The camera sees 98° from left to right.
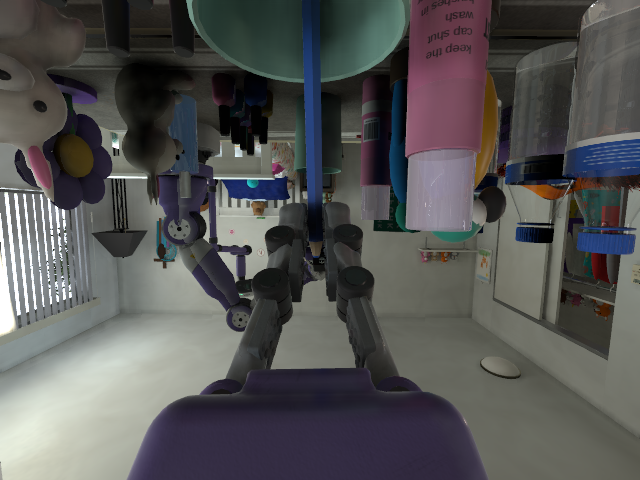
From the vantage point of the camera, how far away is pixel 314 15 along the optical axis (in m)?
0.12

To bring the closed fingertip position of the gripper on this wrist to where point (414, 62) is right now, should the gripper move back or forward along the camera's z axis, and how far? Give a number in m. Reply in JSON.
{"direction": "forward", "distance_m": 0.027}

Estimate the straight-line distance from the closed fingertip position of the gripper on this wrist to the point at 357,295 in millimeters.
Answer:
47

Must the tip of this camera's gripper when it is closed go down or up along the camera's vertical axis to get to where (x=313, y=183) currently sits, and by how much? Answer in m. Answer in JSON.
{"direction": "up", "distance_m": 0.024}

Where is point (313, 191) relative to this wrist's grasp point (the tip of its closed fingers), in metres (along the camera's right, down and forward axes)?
(-0.001, -0.020, 0.003)

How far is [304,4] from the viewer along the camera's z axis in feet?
0.38

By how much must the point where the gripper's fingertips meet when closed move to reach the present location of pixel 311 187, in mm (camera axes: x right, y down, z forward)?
(-2, -22, 3)

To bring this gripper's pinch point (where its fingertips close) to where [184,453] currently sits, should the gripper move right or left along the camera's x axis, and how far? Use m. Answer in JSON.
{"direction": "left", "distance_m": 0.021}

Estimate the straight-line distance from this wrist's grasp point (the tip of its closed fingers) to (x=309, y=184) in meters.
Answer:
0.02

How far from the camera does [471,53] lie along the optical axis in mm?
143

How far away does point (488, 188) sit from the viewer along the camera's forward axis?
0.21 m

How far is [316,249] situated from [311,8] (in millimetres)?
104

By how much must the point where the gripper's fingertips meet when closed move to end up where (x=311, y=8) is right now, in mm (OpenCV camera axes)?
(-1, -92, -16)

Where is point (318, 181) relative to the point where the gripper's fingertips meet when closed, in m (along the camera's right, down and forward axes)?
(0.002, -0.025, 0.002)

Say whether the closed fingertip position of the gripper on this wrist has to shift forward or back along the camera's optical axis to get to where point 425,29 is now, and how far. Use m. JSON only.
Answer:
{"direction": "forward", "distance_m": 0.019}

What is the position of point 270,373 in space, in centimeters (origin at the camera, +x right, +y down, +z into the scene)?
(-1.1, 3.0, 6.2)

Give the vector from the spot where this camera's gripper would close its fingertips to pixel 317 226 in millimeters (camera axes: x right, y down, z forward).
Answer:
(1, -4, 7)

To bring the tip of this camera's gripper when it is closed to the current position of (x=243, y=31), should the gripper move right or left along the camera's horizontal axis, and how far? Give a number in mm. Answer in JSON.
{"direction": "left", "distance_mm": 31}
